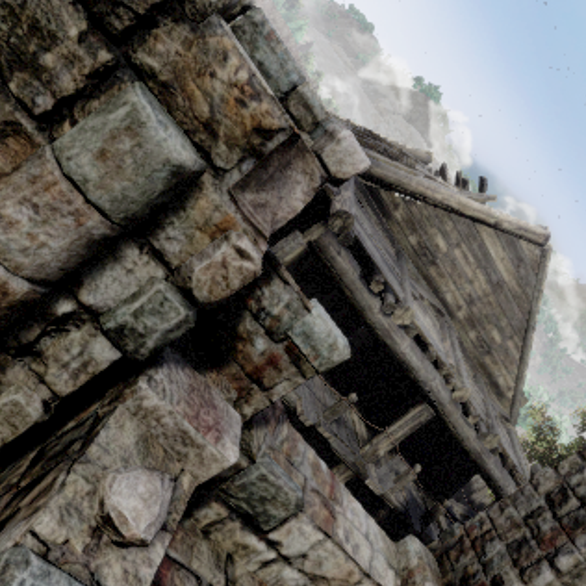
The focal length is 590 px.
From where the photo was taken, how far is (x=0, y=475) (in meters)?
3.89

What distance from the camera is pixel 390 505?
502 inches

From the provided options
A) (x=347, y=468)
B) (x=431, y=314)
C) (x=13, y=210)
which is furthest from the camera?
(x=431, y=314)

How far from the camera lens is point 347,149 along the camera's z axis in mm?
3946

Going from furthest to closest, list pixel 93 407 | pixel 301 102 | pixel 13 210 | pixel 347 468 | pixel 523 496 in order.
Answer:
pixel 347 468 → pixel 523 496 → pixel 301 102 → pixel 93 407 → pixel 13 210

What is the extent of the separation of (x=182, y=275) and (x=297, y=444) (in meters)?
2.97

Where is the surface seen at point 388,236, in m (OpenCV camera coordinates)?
(2.10, -1.16, 12.83)

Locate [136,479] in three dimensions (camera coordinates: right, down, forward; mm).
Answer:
(-816, 1009, 3240)

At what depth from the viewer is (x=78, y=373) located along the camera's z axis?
357 centimetres

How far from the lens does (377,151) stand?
1425 centimetres

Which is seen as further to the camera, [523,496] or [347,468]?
[347,468]

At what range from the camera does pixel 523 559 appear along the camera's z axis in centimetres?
579

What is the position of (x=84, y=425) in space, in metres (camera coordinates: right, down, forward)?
(-1.19, 0.80, 3.66)

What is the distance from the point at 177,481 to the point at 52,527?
2.86 ft

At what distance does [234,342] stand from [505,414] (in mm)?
12281

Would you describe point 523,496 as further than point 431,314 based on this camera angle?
No

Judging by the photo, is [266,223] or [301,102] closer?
[266,223]

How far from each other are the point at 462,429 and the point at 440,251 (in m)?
4.07

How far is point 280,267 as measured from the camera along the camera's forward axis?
14.1 feet

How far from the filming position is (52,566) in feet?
8.85

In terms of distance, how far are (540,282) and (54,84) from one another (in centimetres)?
1290

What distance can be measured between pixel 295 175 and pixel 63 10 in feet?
4.27

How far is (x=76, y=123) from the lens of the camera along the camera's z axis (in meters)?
3.15
